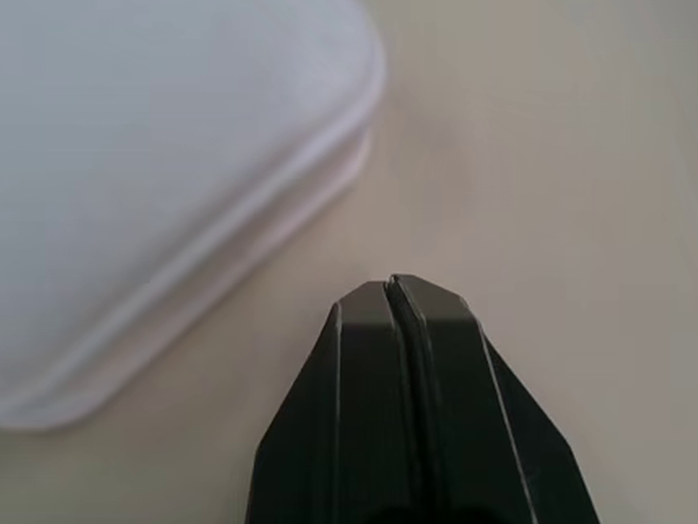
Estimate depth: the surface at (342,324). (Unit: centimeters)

Estimated at 7.4 cm.

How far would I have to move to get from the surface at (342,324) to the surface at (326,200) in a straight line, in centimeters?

It's about 4.1 cm.

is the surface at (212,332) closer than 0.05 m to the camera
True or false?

false

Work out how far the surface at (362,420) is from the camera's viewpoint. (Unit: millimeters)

The surface at (362,420) sits about 62 mm away.

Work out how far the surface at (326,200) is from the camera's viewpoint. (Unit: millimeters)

Looks like 110 mm.

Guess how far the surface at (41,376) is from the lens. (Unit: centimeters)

Looks like 8.5 cm.

